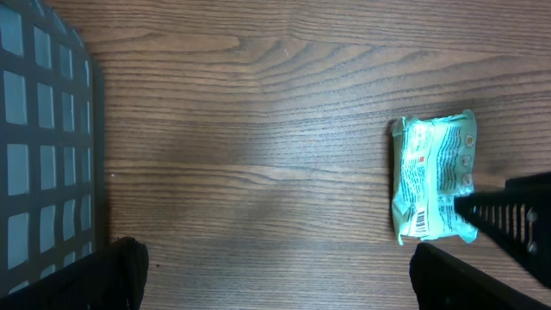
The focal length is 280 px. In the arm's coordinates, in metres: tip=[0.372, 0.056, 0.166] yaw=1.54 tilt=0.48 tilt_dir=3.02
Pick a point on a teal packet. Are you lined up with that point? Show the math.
Teal packet: at (435, 142)
Where the gripper would land: (266, 195)
Offset right in the image ≈ 0.150 m
Offset up in the image ≈ 0.052 m
Image right, in the arm's axes = (cos(yaw), sin(yaw)) = (cos(1.54), sin(1.54)) = (0.031, 1.000)
Image up, in the arm's axes = (-sin(yaw), cos(yaw)) = (-1.000, 0.031)
Move = offset right * image right + offset up * image up = 0.150 * (0.031, 1.000) + 0.052 * (-1.000, 0.031) = (-0.047, 0.152) m
Goal = tip + move = (0.372, 0.056) + (-0.047, 0.152) = (0.325, 0.208) m
Distance to move = sqrt((-0.047)^2 + 0.152^2) = 0.159 m
Lined up (within 0.02 m)? 0.159 >= 0.02, so no
